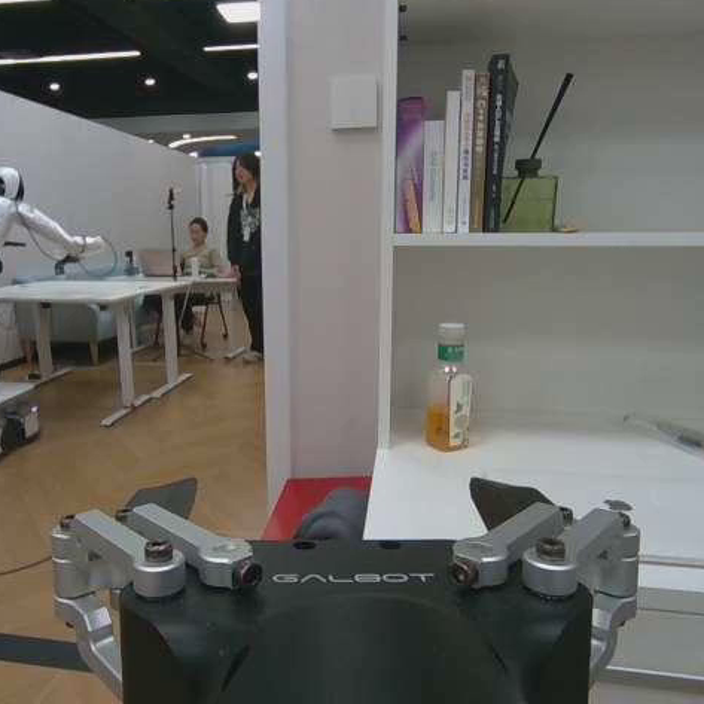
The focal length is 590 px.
Query: Whats the length of the small bottle seen at x=448, y=383
Result: That's around 20.1 centimetres.
Query: The small bottle seen at x=448, y=383: how wide?
Result: About 6.4 centimetres, judging by the image.
